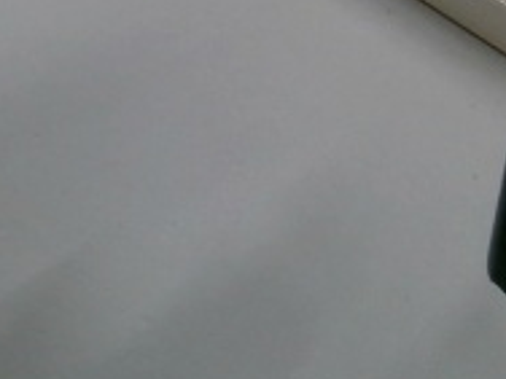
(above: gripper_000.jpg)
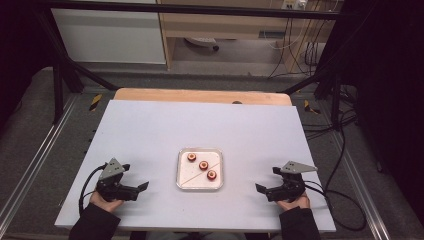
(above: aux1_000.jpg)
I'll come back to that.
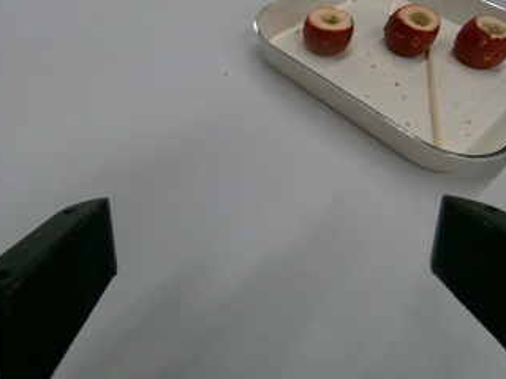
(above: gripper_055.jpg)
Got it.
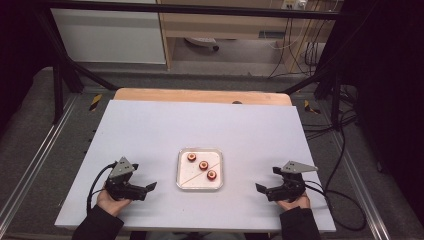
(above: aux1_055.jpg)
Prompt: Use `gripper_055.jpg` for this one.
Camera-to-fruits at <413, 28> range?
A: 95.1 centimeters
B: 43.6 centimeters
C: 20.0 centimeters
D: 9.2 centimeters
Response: C: 20.0 centimeters

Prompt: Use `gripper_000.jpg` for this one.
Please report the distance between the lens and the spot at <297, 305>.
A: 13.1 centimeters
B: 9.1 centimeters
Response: A: 13.1 centimeters

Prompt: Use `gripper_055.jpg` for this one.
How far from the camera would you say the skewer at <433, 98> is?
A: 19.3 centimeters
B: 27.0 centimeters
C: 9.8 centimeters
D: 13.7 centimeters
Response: A: 19.3 centimeters

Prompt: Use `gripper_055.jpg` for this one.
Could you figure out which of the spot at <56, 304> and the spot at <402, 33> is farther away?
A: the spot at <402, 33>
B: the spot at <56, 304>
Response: A: the spot at <402, 33>

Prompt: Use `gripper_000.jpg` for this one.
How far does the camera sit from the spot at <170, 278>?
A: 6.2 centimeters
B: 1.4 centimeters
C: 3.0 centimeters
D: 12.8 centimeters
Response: D: 12.8 centimeters

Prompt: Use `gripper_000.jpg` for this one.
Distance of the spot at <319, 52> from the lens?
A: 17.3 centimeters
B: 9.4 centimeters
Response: A: 17.3 centimeters

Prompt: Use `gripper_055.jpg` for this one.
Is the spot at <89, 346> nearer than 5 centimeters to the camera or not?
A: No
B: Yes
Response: A: No

